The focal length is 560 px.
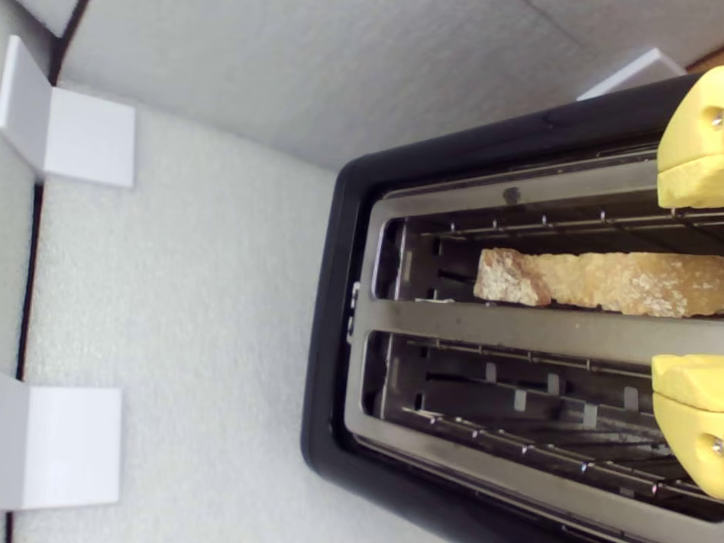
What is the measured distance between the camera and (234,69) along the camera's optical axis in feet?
1.59

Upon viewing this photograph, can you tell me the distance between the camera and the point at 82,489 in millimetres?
371

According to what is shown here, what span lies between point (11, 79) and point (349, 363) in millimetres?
316

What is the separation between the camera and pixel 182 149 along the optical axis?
51.7cm

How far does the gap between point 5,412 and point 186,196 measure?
0.23 meters

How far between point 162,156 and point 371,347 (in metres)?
0.27

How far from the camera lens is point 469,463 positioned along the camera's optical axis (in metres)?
0.31

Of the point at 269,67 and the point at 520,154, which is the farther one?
the point at 269,67

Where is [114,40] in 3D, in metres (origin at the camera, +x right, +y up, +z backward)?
(-0.196, 0.184, -0.452)

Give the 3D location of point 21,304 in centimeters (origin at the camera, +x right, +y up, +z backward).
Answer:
(-23.3, -2.3, -38.4)

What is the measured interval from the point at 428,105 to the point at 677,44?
0.21 meters

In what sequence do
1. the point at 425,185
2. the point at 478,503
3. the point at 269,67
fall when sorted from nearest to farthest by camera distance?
the point at 478,503, the point at 425,185, the point at 269,67

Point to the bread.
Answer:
[614,282]

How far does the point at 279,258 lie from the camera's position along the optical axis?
1.778 ft

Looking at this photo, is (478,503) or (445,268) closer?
(478,503)

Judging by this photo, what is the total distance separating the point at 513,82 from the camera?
0.52m

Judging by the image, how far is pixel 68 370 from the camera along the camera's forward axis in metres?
0.40

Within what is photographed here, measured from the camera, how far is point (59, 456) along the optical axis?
36.9 cm

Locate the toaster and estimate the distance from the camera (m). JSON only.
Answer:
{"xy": [569, 334], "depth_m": 0.273}
